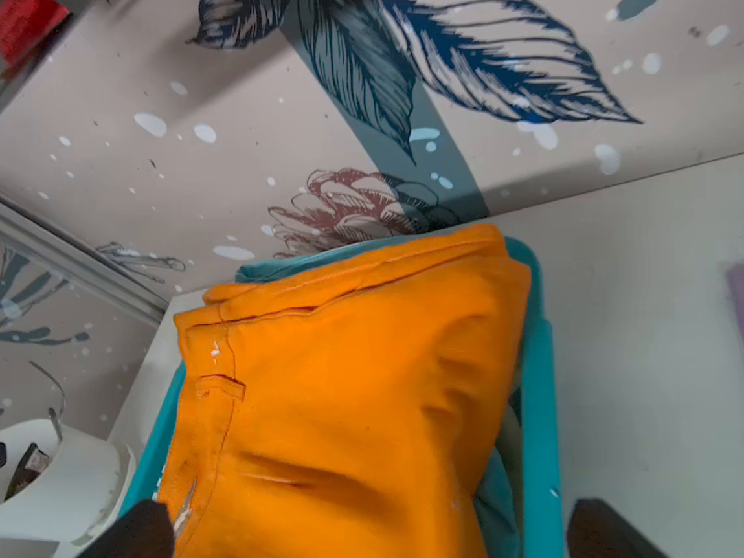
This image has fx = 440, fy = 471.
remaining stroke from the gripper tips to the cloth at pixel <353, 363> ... 15.0 centimeters
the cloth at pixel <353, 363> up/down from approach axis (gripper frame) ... 7.6 centimeters down
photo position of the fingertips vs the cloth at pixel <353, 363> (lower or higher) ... lower
